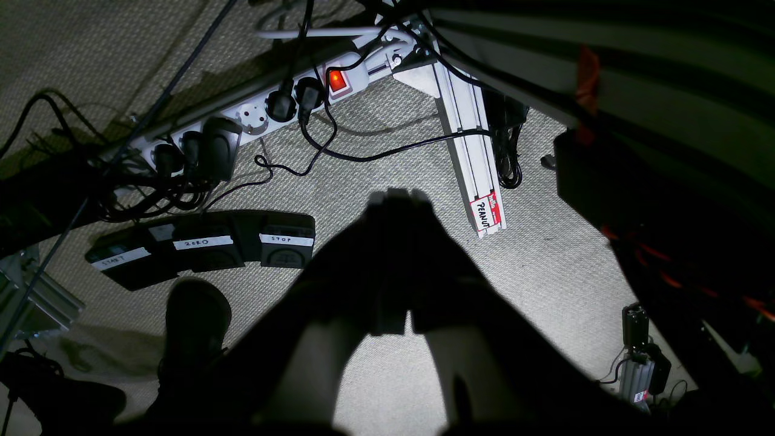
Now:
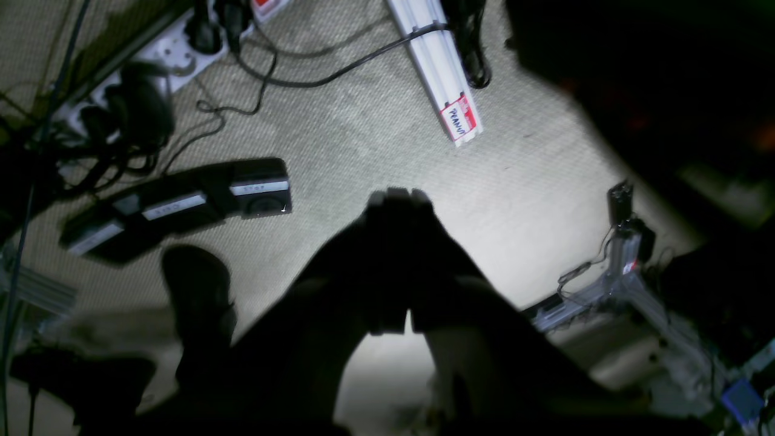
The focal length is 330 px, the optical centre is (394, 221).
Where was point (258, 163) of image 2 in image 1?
[290, 216]
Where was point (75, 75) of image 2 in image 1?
[158, 114]
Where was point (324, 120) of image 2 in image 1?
[361, 190]
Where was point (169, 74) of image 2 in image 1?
[242, 131]
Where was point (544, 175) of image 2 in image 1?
[560, 279]
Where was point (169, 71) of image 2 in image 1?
[243, 129]
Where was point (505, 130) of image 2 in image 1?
[527, 230]
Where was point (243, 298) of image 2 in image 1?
hidden
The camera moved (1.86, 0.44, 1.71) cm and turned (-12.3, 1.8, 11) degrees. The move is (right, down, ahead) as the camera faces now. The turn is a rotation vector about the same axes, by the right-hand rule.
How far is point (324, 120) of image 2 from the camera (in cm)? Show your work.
Same point in image 1: (361, 190)
Lens distortion: small
Corrected for the turn = (361, 190) rotated by (12.3, -1.8, -11) degrees = (336, 124)
Shift in x = 336 − 324 = 12 px
Pixels from centre = 336 − 394 = -58 px
Depth = (focal length × move right − pixels from centre × move ahead) / shift = (330 × 1.86 − (-58) × 1.71) / 12 = (613.8 − (-99.18)) / 12 = 712.98 / 12 = 59.4 cm
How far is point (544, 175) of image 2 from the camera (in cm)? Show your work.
Same point in image 1: (560, 279)
Lens distortion: small
Corrected for the turn = (560, 279) rotated by (12.3, -1.8, -11) degrees = (548, 177)
Shift in x = 548 − 544 = 4 px, too small to triangulate
Depth by eye ≈ 86.5 cm
